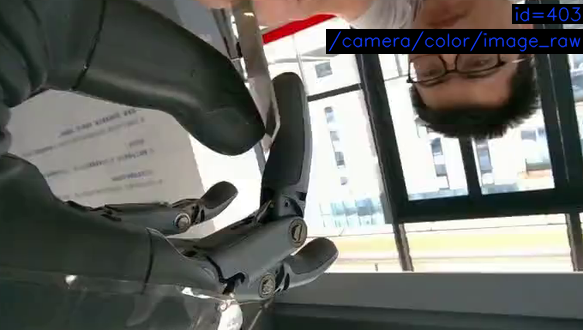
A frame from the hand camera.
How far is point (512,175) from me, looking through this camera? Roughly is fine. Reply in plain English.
I'd say 2.9 meters.

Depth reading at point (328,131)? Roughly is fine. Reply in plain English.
I'd say 3.7 meters.

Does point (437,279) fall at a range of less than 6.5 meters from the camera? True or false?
True

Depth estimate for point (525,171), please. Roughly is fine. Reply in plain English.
Roughly 2.9 meters from the viewpoint.

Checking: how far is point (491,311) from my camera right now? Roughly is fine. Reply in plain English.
2.8 meters, roughly.

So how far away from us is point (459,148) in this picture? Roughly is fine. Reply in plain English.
Roughly 3.1 meters from the viewpoint.

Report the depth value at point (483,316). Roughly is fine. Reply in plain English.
About 2.8 meters from the camera.

